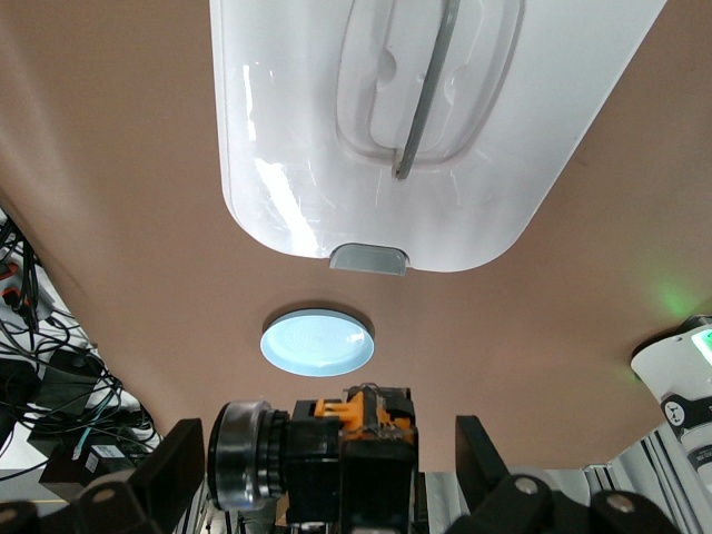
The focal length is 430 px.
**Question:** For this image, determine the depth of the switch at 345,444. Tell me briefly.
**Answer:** Maybe 13.8 centimetres.

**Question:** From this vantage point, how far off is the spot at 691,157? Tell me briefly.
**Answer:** I'd say 46.5 centimetres.

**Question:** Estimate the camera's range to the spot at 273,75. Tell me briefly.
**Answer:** The spot at 273,75 sits about 25.0 centimetres away.

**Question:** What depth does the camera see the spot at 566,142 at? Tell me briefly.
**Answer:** Estimated at 28.0 centimetres.

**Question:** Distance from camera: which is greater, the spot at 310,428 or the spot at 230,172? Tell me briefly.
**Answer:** Probably the spot at 230,172.

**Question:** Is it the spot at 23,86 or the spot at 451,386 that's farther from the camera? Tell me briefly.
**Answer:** The spot at 451,386 lies farther out.

